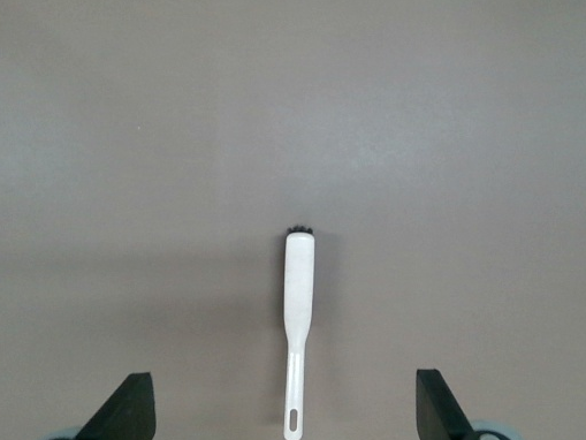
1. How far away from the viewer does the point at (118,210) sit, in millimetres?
Approximately 649 mm.
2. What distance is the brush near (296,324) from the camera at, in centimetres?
Approximately 61.4 cm.
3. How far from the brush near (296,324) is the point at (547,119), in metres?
Approximately 0.468 m.
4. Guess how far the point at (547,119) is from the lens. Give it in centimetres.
Approximately 62.9 cm.
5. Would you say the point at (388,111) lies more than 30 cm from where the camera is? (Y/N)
Y.
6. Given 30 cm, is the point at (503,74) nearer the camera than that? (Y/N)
N.
